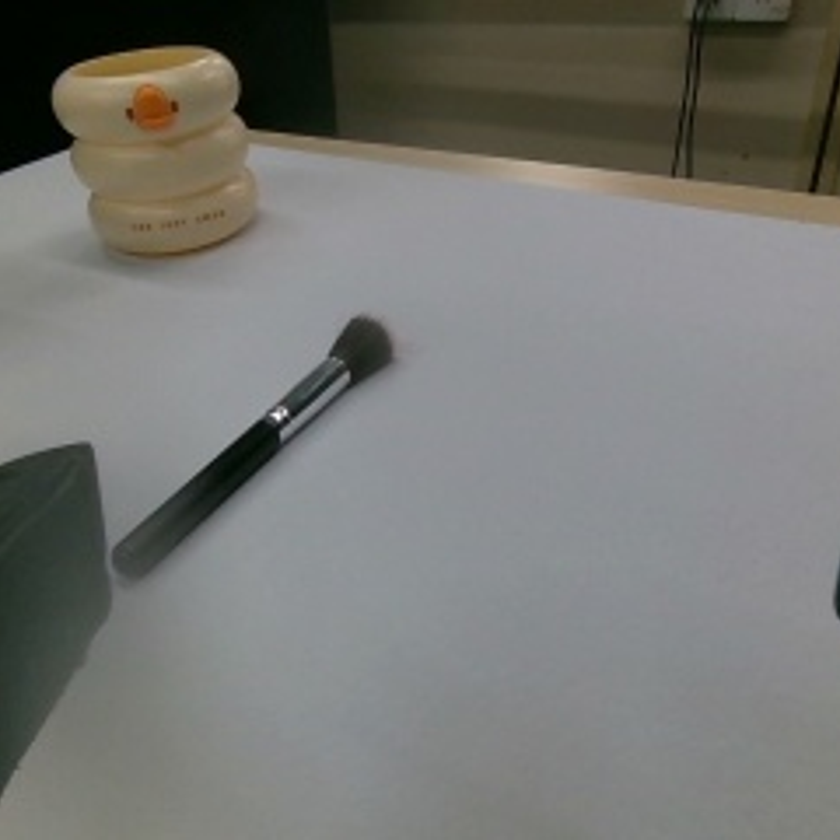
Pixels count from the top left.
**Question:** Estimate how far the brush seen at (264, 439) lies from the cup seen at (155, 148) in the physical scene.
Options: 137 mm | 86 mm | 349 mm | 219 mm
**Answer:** 219 mm

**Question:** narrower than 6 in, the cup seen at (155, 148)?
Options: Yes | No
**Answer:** Yes

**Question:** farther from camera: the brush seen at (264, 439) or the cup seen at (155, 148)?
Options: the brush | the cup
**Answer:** the cup

